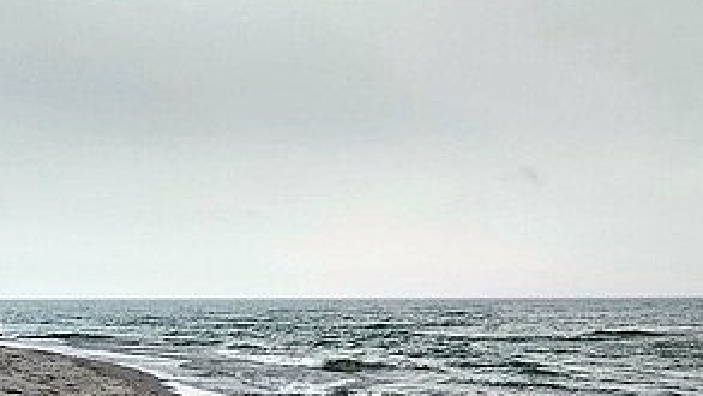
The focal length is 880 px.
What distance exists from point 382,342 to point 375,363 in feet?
61.1

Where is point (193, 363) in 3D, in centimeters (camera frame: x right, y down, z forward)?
(-714, 758, 3934)

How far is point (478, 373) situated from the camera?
35.4 m

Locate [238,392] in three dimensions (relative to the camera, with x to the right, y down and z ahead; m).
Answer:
(-3.58, 6.24, 27.54)

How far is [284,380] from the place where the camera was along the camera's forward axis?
32.0m

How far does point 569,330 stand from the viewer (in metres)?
73.7

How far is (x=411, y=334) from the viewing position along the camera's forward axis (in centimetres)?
6788

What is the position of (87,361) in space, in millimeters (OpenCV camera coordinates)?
(-10895, 6836, 36110)

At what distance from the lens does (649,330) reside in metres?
71.3

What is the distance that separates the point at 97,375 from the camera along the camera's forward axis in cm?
2908

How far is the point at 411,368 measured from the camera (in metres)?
38.0

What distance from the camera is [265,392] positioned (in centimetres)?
2768

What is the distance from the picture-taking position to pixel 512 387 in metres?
29.7
